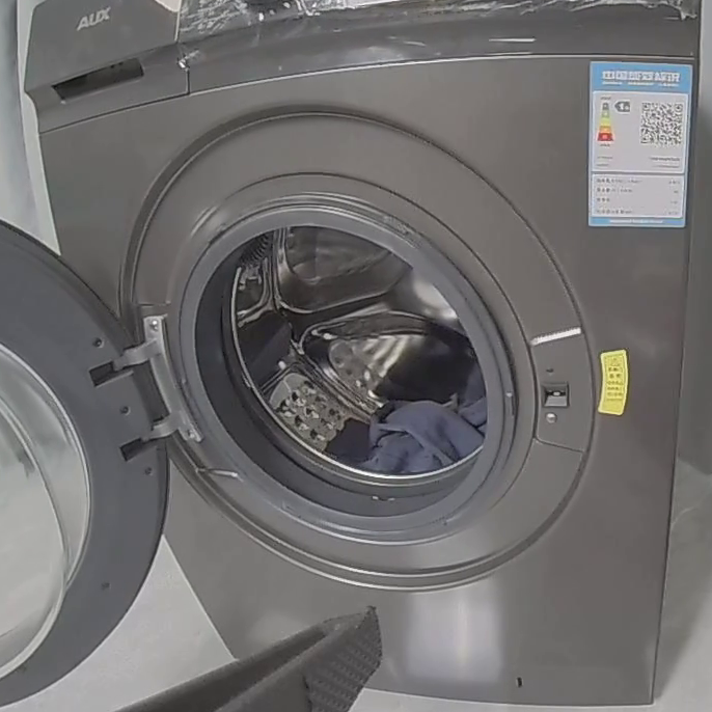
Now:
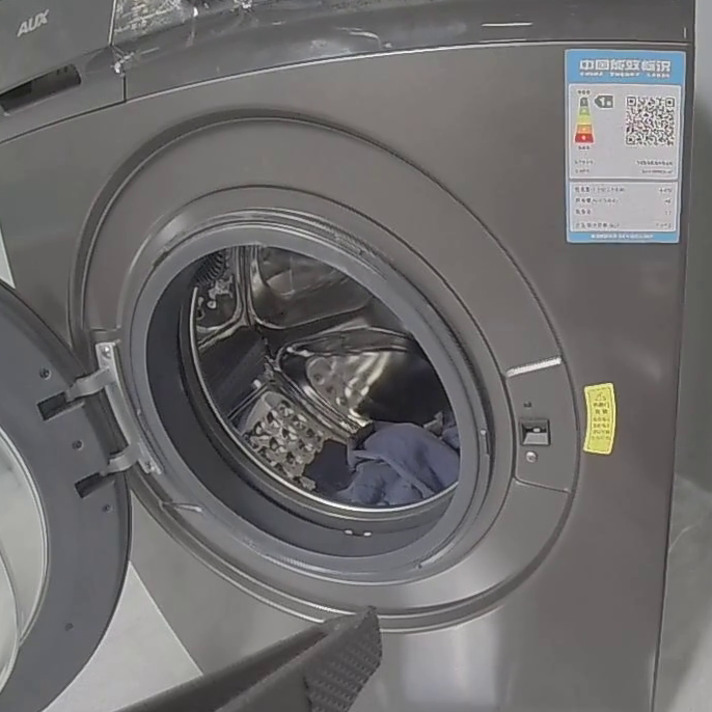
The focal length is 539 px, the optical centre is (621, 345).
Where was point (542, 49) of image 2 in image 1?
[570, 60]
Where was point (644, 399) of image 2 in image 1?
[650, 373]
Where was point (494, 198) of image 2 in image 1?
[526, 187]
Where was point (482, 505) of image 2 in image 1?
[505, 464]
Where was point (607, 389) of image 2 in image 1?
[621, 356]
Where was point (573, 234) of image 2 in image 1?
[594, 218]
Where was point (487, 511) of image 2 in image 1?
[509, 469]
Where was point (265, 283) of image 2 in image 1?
[291, 270]
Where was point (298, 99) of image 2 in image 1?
[354, 97]
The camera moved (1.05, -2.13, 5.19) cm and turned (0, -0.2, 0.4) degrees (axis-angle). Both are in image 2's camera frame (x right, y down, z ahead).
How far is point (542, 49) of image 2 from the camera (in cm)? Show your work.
In image 1: (570, 60)
Lens distortion: too large to triangulate
Estimated depth ≈ 27.2 cm
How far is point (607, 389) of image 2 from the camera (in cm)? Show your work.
In image 1: (621, 356)
Lens distortion: small
With the camera's turn undone = (621, 356) rotated by (0, 0.2, -0.4) degrees = (623, 356)
Shift in y = 356 - 389 = -33 px
Pixels from centre = 356 - 345 = 11 px
Depth = (focal length * move down - pixels from centre * move ahead) / shift = (539 * (-2.13) - 11 * 5.19) / (-33) = (-1148.07 - 57.09) / (-33) = -1205.16 / (-33) = 36.5 cm
